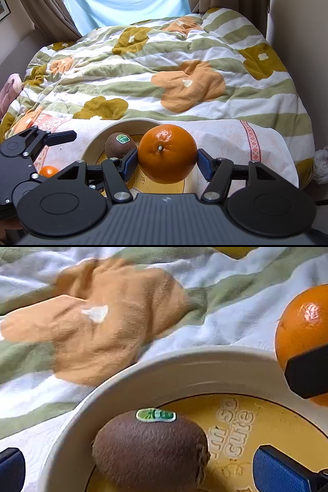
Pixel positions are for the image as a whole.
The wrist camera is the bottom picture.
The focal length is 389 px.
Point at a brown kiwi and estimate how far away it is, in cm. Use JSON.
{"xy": [150, 458], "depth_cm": 18.0}
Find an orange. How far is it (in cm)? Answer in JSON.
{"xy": [317, 320], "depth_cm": 14.9}
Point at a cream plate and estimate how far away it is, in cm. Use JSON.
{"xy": [197, 359], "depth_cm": 23.5}
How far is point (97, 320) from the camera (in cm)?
55.6
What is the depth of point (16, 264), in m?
0.619
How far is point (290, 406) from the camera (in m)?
0.229
